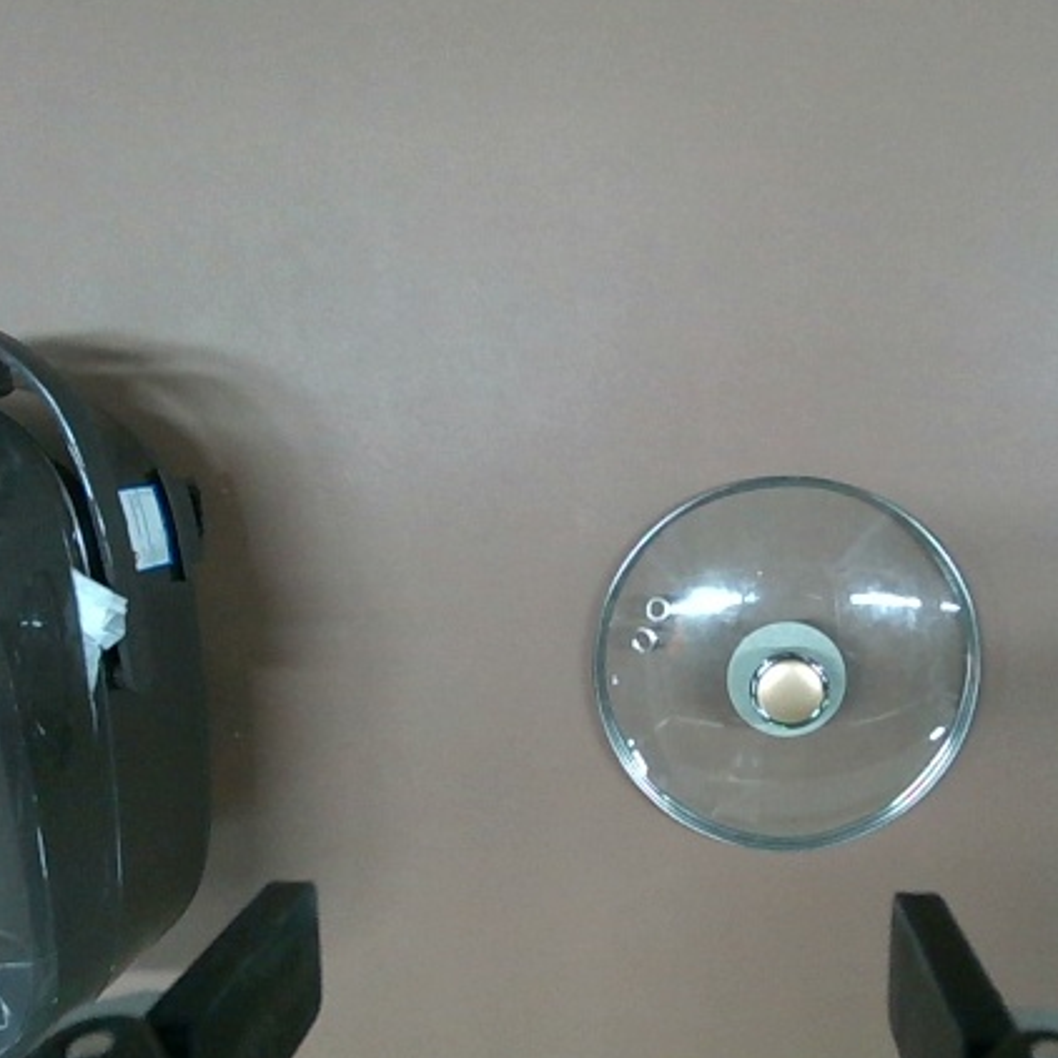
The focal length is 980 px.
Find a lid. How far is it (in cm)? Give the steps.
Location: (785, 665)
Edge pixels: (595, 663), (979, 663)
Span in pixels = 979 - 595 = 384 px
Real span ≈ 24.0 cm
Depth = focal length · real span / span in pixels = 980 · 24.0 / 384 = 61.2 cm
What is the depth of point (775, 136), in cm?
56.7
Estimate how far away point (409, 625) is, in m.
0.616
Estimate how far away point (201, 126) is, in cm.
57.5
